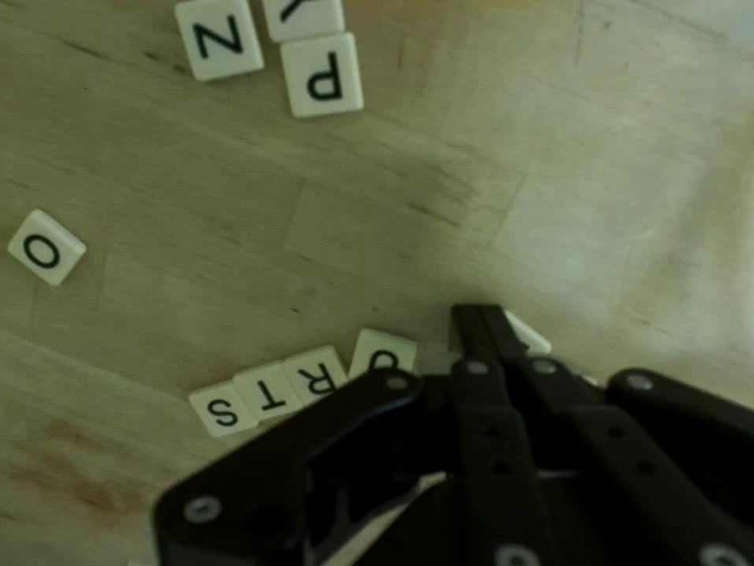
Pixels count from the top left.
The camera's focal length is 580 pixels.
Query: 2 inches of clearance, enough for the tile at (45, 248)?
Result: yep
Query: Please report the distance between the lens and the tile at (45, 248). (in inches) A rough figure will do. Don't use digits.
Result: seven inches
